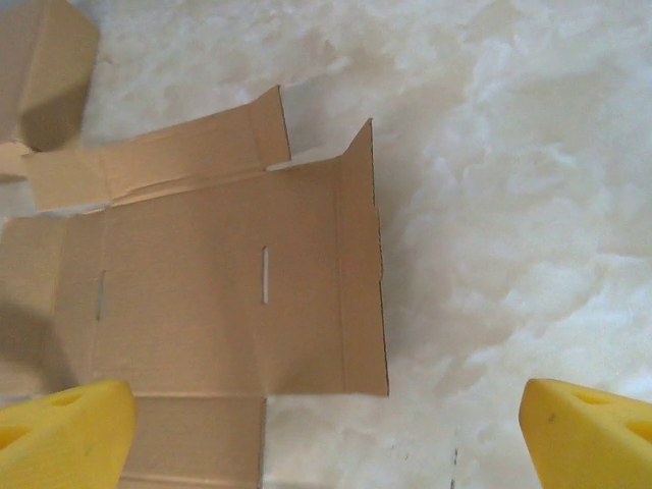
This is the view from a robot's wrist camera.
**Question:** Would moving the gripper 42 centimeters in its pointing direction leave it still before the box located at (220, 289)?
**Answer:** No.

**Question:** Where's the box located at (220, 289) relative to the claw, left or right?
**Answer:** Left.

